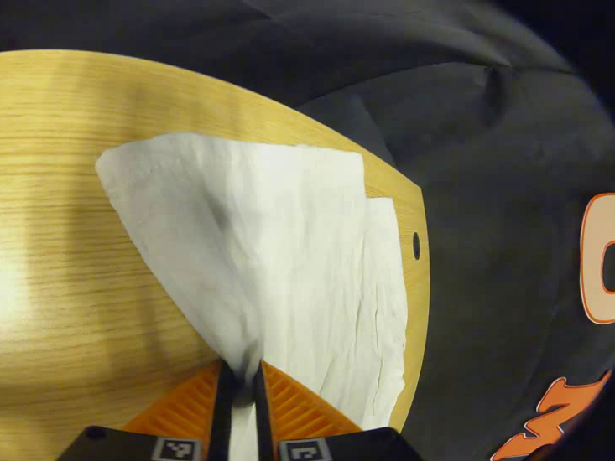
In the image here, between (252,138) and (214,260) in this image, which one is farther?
(252,138)

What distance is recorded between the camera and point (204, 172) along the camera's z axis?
14.7 centimetres

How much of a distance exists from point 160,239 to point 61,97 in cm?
11.7

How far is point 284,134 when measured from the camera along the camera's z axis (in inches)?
9.05

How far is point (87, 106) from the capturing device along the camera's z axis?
0.10m

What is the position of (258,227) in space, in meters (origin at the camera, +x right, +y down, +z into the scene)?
(-0.032, -0.002, 0.175)

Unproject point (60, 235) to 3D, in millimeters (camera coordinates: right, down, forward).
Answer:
(-112, -1, 85)

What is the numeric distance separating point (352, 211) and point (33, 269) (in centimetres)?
26.3

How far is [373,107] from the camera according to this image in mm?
545

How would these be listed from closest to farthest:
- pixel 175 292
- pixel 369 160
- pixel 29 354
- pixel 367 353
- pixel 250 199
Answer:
pixel 29 354 → pixel 175 292 → pixel 250 199 → pixel 367 353 → pixel 369 160

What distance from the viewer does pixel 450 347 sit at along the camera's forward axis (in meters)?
0.54

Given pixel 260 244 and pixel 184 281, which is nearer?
pixel 184 281

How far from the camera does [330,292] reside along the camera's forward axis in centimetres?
22.5

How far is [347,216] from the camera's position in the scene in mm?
262

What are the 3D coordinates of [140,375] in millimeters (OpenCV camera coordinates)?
(-84, 88, 101)

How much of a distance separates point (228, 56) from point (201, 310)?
53.7cm

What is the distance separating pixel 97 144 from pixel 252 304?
0.14 meters

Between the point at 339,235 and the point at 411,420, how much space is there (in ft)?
2.37

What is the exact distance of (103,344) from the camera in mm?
91

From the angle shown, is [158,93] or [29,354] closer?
[29,354]

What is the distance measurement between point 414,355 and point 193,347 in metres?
0.53

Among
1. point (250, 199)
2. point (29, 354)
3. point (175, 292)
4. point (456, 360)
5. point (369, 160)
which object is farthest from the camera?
point (456, 360)

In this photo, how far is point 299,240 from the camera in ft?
0.66
